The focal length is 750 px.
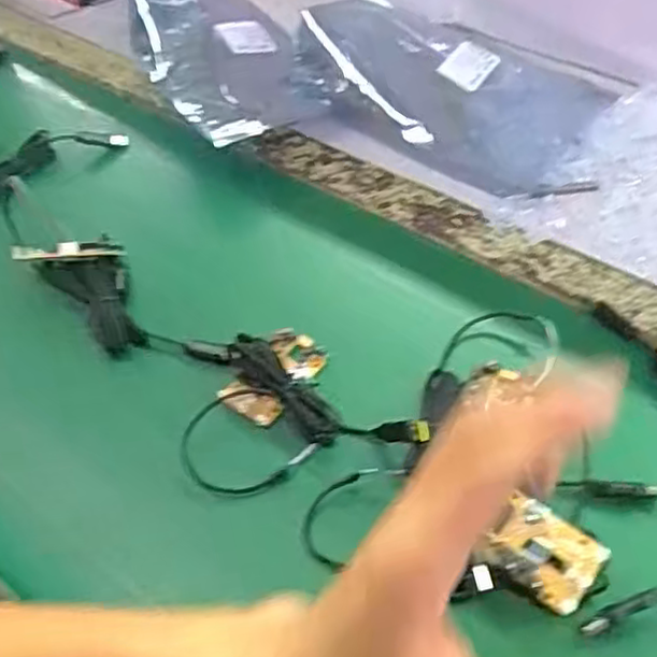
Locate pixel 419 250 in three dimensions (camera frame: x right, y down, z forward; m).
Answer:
(0.077, -0.065, 0.634)

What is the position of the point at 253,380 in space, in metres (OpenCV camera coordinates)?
(-0.054, 0.037, 0.538)

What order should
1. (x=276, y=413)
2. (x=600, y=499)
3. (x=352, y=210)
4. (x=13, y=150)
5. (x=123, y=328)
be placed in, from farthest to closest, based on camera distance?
1. (x=13, y=150)
2. (x=352, y=210)
3. (x=123, y=328)
4. (x=276, y=413)
5. (x=600, y=499)

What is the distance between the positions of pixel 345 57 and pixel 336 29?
3.0 centimetres

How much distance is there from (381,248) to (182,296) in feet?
0.58

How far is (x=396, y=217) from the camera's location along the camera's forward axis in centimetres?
66.0

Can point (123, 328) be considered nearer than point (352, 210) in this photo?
Yes

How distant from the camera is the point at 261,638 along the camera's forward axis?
0.28m

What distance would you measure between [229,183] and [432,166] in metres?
0.19

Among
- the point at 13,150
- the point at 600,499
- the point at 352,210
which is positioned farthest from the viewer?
the point at 13,150

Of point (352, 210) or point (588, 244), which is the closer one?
point (588, 244)

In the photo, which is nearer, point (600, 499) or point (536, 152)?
point (600, 499)

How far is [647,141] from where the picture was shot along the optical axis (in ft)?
2.25

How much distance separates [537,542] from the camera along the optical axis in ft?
1.41

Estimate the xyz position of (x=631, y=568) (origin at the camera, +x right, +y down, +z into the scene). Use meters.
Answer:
(0.182, 0.143, 0.437)

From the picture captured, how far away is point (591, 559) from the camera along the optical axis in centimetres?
41.7

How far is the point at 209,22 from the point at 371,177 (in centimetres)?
24.6

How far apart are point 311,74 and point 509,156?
0.22 m

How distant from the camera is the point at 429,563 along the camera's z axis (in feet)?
0.77

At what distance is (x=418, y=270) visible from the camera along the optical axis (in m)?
0.63

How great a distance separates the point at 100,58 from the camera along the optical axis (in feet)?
2.92

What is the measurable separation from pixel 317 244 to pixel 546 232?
191mm

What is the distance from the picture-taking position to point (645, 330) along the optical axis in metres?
0.55
